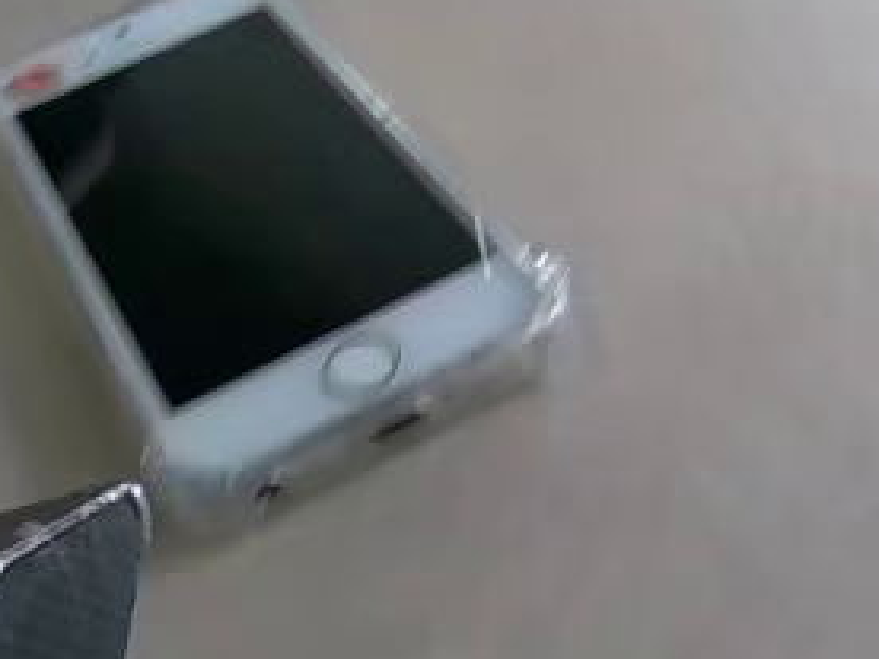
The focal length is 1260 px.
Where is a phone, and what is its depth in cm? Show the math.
Pixel: (297, 294)
Edge pixels: (82, 307), (429, 155)
Size in the image = √((429 − 82)² + (307 − 155)²) = 379 px
Physical size ≈ 5.9 cm
Distance = focal length × physical size ÷ size in the image = 1260 × 5.9 ÷ 379 = 19.6 cm
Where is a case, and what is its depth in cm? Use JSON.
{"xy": [199, 501], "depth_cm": 17.0}
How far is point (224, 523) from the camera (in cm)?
17.0
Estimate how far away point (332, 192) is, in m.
0.20
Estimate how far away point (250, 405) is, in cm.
17.3
